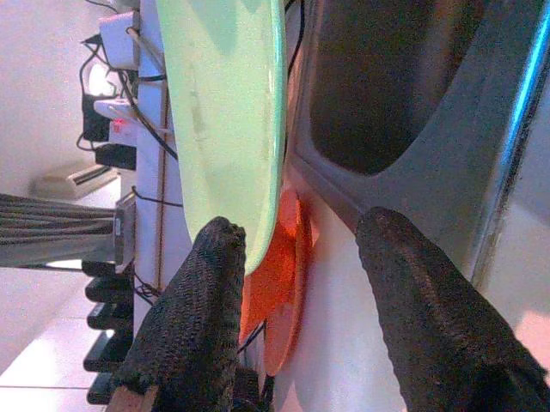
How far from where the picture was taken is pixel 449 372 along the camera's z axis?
0.059 metres

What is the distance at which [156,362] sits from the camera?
0.058m

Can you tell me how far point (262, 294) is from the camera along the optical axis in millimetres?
352

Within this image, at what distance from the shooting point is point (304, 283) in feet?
1.148

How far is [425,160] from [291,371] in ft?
0.956

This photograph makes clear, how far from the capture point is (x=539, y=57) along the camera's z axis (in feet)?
0.342

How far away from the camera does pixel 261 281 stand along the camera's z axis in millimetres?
351

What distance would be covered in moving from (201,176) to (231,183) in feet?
0.183

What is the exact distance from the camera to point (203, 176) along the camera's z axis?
0.273m

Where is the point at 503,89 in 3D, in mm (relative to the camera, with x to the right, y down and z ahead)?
(76, -40, 113)

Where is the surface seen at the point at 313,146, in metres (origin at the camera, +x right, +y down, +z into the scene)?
(0.046, -0.076, 0.417)

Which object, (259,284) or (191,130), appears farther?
(259,284)

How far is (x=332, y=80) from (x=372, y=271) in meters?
0.411

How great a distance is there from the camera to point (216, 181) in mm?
251

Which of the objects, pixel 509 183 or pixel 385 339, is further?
pixel 509 183

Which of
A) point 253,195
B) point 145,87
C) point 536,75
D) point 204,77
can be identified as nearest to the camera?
point 536,75

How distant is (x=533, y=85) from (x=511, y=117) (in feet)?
0.035

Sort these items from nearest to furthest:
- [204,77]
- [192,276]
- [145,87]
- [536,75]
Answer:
[192,276] < [536,75] < [204,77] < [145,87]

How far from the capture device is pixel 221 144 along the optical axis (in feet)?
0.769

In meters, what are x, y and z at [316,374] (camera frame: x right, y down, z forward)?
(0.034, 0.137, 0.285)

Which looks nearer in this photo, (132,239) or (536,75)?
(536,75)

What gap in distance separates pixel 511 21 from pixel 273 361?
37.0 centimetres

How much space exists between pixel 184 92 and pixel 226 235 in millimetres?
223
